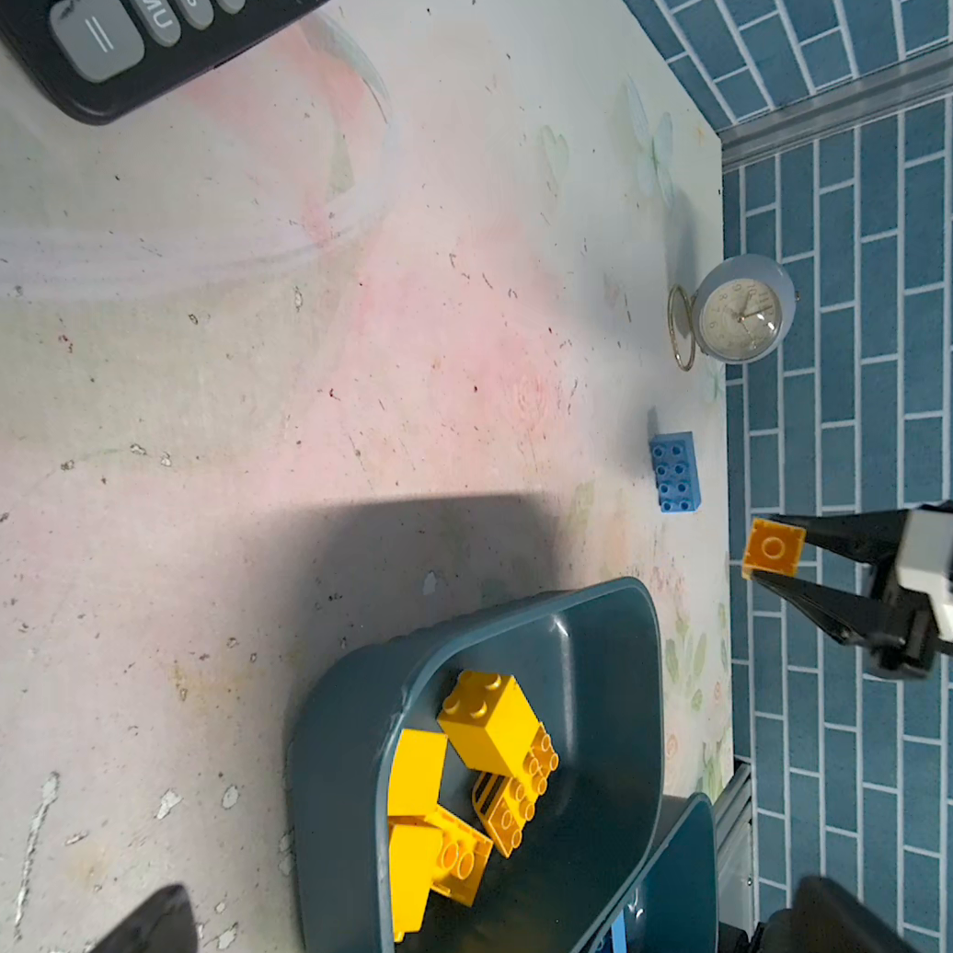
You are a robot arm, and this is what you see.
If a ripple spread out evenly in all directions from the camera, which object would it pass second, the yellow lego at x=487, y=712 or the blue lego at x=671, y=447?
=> the blue lego
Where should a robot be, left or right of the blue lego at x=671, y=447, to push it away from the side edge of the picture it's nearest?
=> right
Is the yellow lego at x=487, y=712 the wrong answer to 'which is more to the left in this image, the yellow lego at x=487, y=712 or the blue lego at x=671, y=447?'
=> no
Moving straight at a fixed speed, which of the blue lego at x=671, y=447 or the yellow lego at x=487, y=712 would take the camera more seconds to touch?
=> the blue lego
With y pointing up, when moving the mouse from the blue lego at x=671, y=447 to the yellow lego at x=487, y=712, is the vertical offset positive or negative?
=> negative
